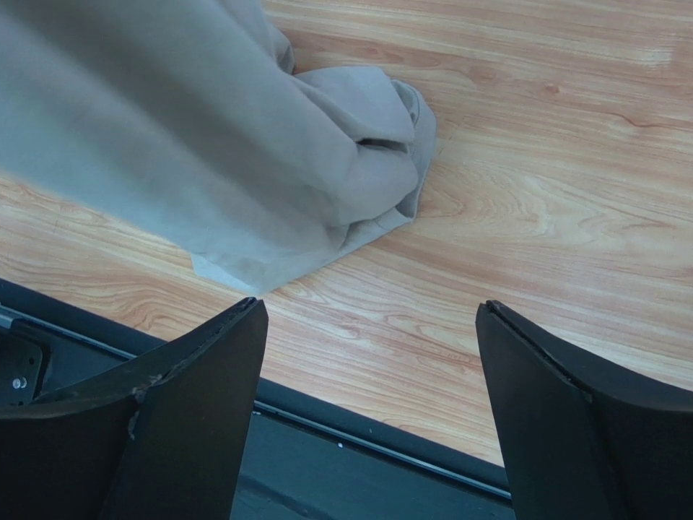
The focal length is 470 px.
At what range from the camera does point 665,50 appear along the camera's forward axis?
0.292m

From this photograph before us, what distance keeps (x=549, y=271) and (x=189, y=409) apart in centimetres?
27.4

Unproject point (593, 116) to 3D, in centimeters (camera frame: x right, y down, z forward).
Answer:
(16.7, -9.7, 30.4)

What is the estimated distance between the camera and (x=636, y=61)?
0.297 m

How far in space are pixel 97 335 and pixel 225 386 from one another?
359 mm

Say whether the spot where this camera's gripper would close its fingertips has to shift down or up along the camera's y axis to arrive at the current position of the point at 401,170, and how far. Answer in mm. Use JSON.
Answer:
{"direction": "up", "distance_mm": 75}

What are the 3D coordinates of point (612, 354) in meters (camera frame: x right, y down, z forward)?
(0.175, 0.062, 0.296)

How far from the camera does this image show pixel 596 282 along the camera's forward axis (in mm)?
300

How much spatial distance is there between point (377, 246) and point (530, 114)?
14.1cm

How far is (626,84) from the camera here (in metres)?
0.298

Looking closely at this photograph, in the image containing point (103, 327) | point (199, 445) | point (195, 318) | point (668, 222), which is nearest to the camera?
point (199, 445)

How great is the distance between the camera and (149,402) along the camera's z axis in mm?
79

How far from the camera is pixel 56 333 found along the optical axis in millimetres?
430

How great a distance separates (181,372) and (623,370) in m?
0.086

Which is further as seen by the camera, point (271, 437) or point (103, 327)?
point (103, 327)

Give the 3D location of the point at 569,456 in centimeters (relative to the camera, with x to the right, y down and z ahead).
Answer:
(3.9, 3.4, 7.9)

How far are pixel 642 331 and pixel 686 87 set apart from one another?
16.1 cm

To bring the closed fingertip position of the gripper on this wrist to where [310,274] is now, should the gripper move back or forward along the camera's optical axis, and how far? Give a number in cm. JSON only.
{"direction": "forward", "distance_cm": 21.0}

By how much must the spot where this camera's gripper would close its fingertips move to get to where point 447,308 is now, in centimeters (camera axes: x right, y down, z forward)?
(6.5, 1.7, 17.9)

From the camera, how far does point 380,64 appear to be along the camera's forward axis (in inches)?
13.74

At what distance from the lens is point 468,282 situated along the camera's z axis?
1.065ft

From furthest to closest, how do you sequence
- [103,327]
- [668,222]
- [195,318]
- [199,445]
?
[103,327], [195,318], [668,222], [199,445]

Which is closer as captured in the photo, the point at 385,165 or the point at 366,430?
the point at 385,165

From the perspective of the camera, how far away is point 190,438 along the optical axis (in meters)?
0.094

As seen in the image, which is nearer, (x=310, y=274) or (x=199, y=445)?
(x=199, y=445)

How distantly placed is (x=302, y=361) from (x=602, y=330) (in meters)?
0.213

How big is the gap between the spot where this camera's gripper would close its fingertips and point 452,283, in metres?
0.191
